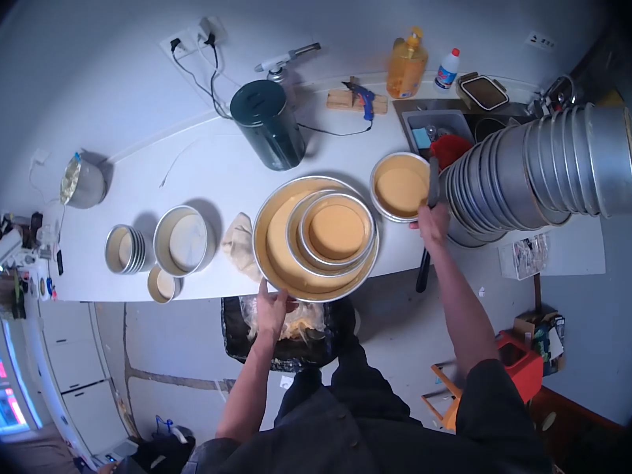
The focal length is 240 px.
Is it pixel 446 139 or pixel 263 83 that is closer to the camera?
pixel 263 83

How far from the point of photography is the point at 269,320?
482 mm

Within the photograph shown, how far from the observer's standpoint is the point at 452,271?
1.289ft

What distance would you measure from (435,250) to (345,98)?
55.7cm

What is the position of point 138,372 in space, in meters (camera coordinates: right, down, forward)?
(-1.512, 1.190, 1.426)

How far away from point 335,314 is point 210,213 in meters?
0.548

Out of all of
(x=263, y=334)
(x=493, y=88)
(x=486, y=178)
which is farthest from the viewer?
(x=493, y=88)

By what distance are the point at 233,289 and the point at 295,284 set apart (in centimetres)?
26.2

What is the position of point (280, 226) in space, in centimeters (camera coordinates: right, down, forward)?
(-10.2, -2.9, 69.5)

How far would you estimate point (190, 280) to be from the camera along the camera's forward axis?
2.331ft

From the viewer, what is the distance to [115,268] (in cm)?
62.6

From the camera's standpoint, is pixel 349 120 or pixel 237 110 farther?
pixel 349 120

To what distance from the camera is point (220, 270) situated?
0.737 meters

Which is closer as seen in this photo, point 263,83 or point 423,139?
point 263,83

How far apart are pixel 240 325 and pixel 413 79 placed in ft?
3.867

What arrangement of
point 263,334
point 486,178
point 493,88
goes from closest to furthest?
point 486,178 → point 263,334 → point 493,88

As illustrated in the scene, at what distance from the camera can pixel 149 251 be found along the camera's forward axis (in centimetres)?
68.4

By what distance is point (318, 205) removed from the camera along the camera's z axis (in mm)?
587

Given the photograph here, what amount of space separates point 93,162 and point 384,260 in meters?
1.197

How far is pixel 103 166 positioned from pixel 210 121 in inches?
23.14

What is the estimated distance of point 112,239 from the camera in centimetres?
61.2

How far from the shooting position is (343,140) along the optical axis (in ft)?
2.297

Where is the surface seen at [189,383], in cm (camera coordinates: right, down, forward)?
(-94.5, 112.0, 141.8)
